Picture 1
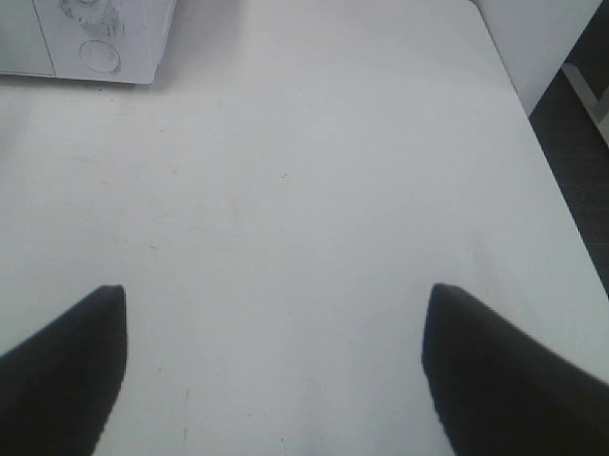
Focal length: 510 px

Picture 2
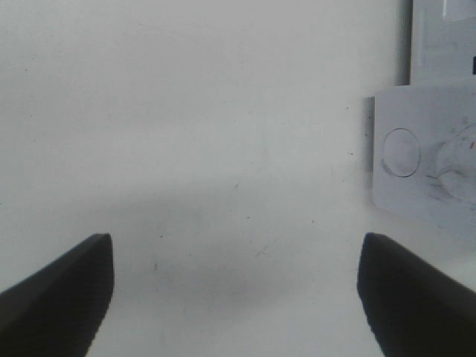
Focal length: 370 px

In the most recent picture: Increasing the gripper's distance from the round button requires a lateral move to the left.
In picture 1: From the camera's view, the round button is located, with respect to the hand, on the left.
